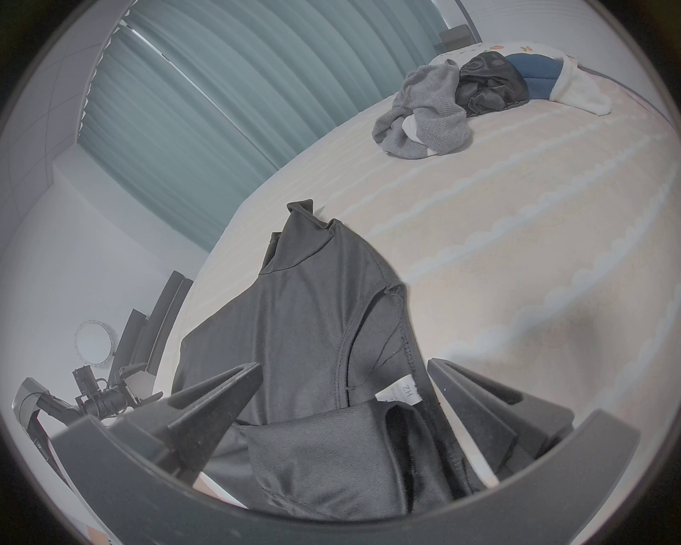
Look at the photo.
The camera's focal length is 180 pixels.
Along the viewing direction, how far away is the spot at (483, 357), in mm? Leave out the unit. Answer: 95
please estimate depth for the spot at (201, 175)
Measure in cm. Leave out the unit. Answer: 137.6
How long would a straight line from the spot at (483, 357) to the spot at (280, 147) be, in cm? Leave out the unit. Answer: 165.5
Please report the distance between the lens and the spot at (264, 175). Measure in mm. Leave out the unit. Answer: 1431
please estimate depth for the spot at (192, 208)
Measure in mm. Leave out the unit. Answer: 1647
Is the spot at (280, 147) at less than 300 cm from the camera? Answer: yes
